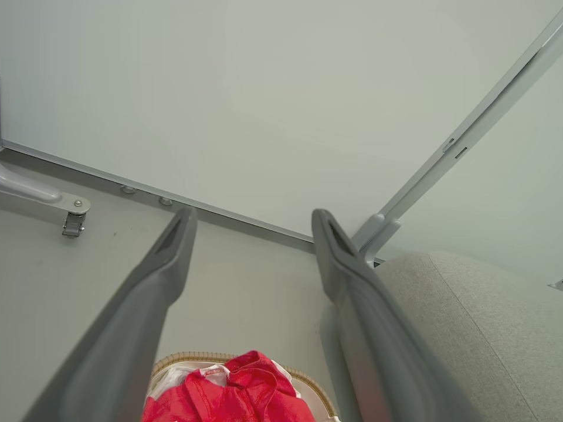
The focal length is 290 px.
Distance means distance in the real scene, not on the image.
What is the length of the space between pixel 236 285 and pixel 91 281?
0.322 meters

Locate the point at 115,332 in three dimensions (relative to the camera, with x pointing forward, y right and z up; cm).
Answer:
(5.7, -3.5, -2.6)

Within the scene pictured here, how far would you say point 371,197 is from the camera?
2.666ft

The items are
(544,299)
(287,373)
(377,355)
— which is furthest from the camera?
(544,299)

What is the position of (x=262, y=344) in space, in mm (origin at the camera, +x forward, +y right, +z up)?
(625, -41, -290)

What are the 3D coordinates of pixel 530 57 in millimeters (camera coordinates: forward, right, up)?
(634, 532, 329)

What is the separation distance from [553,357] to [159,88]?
2.634 ft

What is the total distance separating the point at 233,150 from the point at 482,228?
0.834 m

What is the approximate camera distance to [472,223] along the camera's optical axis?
0.948m

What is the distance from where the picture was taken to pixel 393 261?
63.1 cm

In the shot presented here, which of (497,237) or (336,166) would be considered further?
(497,237)

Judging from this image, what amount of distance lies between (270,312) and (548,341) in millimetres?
499

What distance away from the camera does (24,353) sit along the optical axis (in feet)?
1.264

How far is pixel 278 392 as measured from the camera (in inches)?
16.37

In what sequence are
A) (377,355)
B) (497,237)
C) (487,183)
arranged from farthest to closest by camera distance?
(497,237) > (487,183) > (377,355)

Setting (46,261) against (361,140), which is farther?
(361,140)

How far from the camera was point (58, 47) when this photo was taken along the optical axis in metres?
0.447

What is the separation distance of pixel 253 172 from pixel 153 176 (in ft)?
0.789

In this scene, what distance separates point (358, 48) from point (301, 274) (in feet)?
1.940

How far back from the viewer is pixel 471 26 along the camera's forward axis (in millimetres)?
567

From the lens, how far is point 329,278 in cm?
8.7

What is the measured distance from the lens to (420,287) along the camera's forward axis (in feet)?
1.799

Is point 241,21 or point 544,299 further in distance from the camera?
point 544,299
